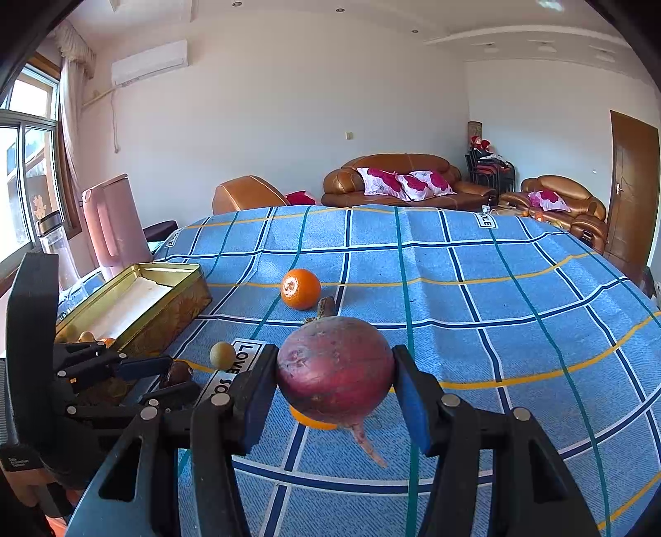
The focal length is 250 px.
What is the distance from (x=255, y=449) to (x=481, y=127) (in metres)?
4.81

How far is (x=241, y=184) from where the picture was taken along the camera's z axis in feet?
4.46

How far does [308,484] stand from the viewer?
0.12 metres

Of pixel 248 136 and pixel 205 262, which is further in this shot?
pixel 248 136

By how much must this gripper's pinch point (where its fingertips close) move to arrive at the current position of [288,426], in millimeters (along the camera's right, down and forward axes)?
(-34, 65, 30)

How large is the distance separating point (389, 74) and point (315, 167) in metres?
1.72

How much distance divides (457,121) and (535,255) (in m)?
4.25

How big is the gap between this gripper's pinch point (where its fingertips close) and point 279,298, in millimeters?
196

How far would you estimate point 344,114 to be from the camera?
243.4 cm

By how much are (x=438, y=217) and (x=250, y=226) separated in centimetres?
33.1

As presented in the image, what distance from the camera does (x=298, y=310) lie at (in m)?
0.28

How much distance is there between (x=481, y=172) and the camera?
3.02m

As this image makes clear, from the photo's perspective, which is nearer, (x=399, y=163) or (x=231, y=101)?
(x=231, y=101)

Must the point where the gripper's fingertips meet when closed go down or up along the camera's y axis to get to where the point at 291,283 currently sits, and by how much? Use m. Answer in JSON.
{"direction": "up", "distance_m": 0.037}

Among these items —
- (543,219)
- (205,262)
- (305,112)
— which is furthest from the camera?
(305,112)

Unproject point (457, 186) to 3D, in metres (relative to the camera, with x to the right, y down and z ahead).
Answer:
(1.611, -1.266, 2.844)

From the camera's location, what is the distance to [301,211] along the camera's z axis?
434 mm

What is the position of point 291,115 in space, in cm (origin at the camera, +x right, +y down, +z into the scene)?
(-43.6, -176.6, 220.3)

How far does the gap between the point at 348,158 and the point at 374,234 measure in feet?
8.85

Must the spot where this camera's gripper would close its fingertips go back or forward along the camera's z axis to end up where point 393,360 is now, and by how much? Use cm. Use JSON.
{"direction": "back", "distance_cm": 3.0}

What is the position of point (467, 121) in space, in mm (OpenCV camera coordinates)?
(2282, -2782, 3233)

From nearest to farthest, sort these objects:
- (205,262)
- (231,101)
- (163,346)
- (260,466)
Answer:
(260,466) < (163,346) < (205,262) < (231,101)

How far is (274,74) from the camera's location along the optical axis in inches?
74.69

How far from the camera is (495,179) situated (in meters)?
2.88

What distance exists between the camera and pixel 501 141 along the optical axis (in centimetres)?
292.6

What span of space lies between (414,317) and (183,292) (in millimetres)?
265

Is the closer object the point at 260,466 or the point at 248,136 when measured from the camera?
the point at 260,466
